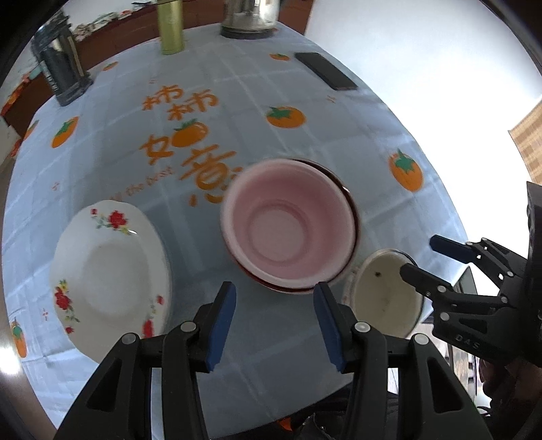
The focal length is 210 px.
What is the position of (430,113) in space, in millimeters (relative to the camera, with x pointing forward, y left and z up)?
(581, -664, 504)

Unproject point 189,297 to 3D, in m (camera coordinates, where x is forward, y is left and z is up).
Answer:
(0.203, 0.090, -0.069)

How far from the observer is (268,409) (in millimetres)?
176

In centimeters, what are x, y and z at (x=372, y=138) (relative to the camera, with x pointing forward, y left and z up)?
(30.9, -17.4, 16.6)

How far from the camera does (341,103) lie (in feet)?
1.068

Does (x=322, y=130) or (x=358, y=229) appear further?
(x=322, y=130)

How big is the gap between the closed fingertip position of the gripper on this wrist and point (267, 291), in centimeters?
9.1

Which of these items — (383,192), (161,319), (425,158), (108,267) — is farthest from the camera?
(425,158)

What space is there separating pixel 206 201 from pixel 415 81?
0.997 metres

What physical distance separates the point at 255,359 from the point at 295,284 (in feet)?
0.356

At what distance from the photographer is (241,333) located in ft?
0.658

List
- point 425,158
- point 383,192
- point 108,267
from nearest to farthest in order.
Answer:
point 108,267 → point 383,192 → point 425,158

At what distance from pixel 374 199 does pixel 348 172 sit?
0.054 metres

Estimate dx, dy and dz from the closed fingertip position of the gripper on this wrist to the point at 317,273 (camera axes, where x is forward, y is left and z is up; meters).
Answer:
(0.040, -0.038, 0.000)

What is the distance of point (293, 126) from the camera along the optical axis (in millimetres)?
287

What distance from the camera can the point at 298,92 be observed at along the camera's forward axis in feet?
1.038

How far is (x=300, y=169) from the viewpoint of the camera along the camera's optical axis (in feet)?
0.639

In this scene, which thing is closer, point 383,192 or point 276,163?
point 276,163

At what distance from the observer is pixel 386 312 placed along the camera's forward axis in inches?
8.94

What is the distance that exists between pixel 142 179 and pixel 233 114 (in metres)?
0.166

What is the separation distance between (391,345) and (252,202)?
0.575 feet

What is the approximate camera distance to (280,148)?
270mm

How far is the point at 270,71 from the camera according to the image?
33.0cm

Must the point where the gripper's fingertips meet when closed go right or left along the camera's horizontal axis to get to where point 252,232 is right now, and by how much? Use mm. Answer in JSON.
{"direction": "left", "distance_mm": 21}

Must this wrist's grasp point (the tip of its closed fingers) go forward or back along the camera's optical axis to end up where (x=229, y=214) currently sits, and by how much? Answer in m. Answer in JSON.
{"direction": "forward", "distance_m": 0.033}

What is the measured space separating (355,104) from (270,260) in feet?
1.142

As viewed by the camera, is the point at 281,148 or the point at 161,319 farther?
the point at 281,148
